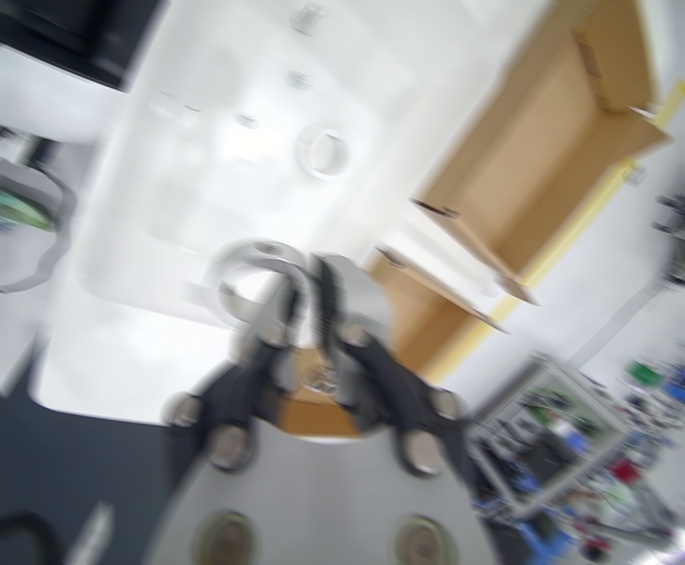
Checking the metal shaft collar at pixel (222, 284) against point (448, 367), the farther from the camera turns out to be point (448, 367).
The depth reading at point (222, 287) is 123 millimetres.
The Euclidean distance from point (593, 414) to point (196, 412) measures 3322 millimetres.
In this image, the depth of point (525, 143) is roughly 337 millimetres.
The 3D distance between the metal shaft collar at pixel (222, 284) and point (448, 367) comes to 2262 millimetres.
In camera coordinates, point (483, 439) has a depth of 2680 millimetres.
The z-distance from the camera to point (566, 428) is 2315 millimetres.
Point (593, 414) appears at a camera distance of 2033 millimetres.
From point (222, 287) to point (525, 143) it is 435 millimetres.
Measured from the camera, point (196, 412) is 70 millimetres away.
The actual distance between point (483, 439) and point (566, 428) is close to 813 millimetres.
